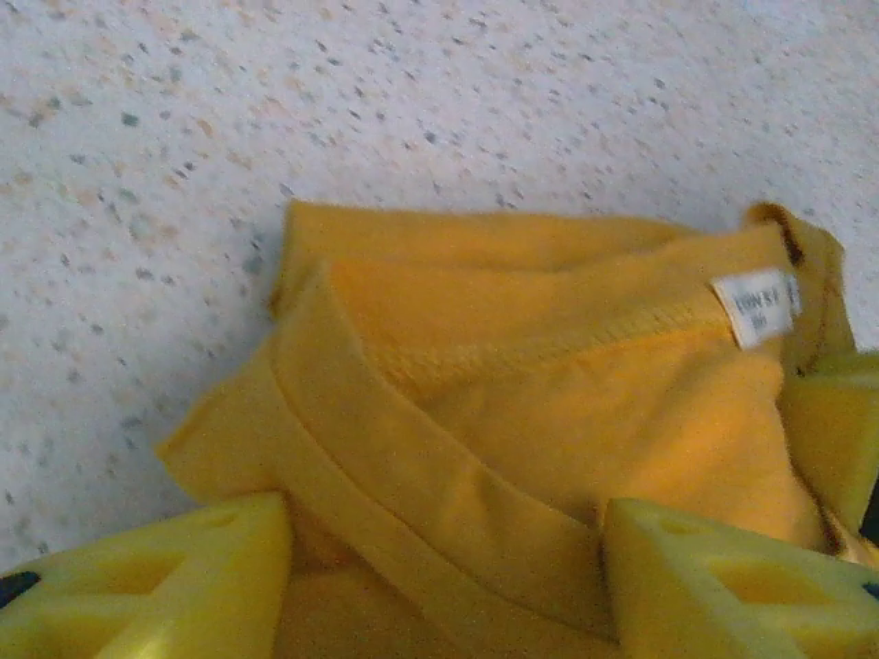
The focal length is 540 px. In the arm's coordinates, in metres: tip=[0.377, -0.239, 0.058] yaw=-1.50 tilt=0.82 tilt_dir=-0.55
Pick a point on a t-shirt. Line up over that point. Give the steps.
T-shirt: pixel (550, 413)
Going straight down, the gripper lands at: (446, 525)
Offset right in the picture ≈ 0.018 m
Offset up in the picture ≈ 0.020 m
Picture right, in the arm's axes = (cos(yaw), sin(yaw)) = (cos(-1.50), sin(-1.50)) = (0.071, -0.997)
Picture up, in the arm's axes = (-sin(yaw), cos(yaw)) = (0.997, 0.071)
Move = offset right × picture right + offset up × picture up = 0.018 × (0.071, -0.997) + 0.020 × (0.997, 0.071) = (0.021, -0.017) m
Goal = tip + move = (0.377, -0.239) + (0.021, -0.017) = (0.398, -0.256) m
Distance to move = √(0.021² + (-0.017)²) = 0.027 m
Lined up before moving (within 0.02 m)? 0.027 ≥ 0.02, so no
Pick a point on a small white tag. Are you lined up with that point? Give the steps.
Small white tag: pixel (756, 306)
Going straight down, the gripper lands at: (446, 525)
Offset right in the picture ≈ 0.082 m
Offset up in the picture ≈ 0.046 m
Picture right, in the arm's axes = (cos(yaw), sin(yaw)) = (cos(-1.50), sin(-1.50)) = (0.071, -0.997)
Picture up, in the arm's axes = (-sin(yaw), cos(yaw)) = (0.997, 0.071)
Move = offset right × picture right + offset up × picture up = 0.082 × (0.071, -0.997) + 0.046 × (0.997, 0.071) = (0.052, -0.078) m
Goal = tip + move = (0.377, -0.239) + (0.052, -0.078) = (0.429, -0.317) m
Distance to move = √(0.052² + (-0.078)²) = 0.094 m
Lined up (within 0.02 m)? 0.094 ≥ 0.02, so no
